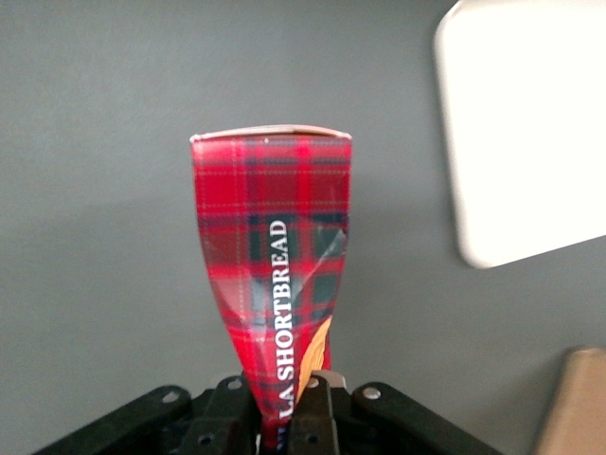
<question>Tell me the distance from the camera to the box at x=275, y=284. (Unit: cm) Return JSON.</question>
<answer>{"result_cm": 10.0}</answer>
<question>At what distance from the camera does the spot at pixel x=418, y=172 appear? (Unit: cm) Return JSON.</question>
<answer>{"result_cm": 36.4}</answer>
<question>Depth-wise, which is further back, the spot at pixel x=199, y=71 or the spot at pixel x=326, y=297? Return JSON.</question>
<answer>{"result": "spot at pixel x=199, y=71"}</answer>
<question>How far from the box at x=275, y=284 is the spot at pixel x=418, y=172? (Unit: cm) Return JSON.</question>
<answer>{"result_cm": 30.0}</answer>
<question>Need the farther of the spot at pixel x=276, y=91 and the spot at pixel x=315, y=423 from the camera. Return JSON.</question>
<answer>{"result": "spot at pixel x=276, y=91"}</answer>
